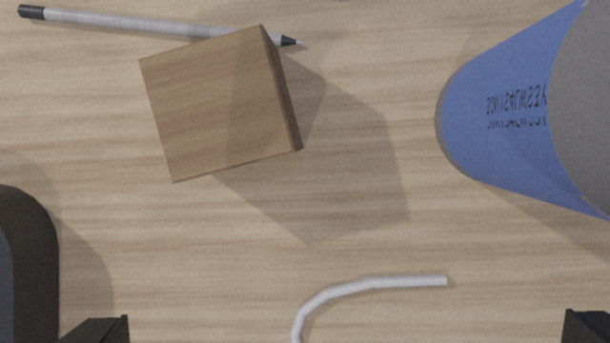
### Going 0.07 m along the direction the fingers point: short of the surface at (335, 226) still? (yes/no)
Yes

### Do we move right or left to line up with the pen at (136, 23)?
Left

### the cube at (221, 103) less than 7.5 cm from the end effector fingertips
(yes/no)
No

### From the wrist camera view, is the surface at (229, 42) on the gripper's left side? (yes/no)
Yes

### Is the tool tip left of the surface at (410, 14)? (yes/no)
Yes

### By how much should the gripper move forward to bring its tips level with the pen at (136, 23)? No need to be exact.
Roughly 0.14 m

